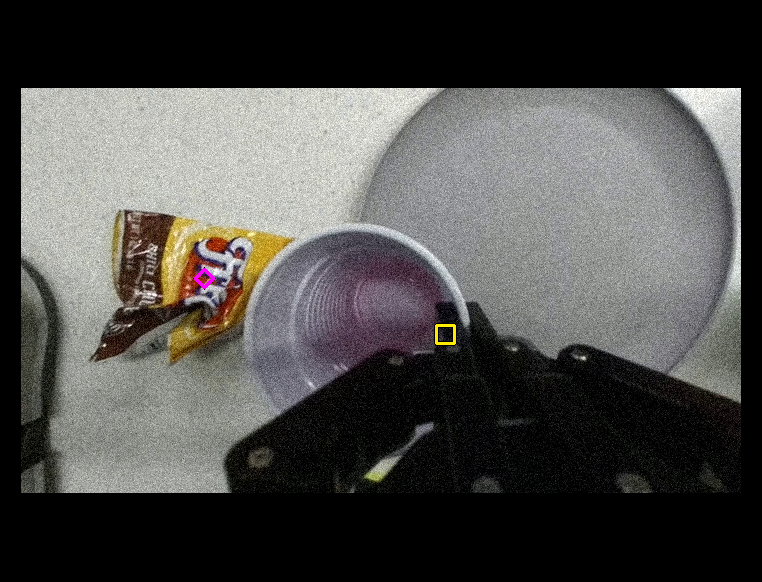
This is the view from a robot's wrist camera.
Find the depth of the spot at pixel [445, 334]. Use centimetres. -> about 14.2cm
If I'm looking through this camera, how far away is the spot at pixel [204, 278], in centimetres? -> about 28.8cm
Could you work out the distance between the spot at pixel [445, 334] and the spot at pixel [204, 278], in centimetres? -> about 20.9cm
